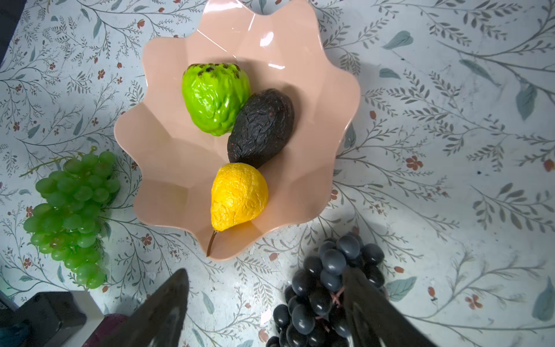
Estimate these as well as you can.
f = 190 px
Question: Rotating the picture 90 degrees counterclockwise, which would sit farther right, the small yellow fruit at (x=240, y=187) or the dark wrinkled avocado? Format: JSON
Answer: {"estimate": "the small yellow fruit"}

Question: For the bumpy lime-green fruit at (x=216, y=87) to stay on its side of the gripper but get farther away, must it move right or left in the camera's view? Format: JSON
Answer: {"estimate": "left"}

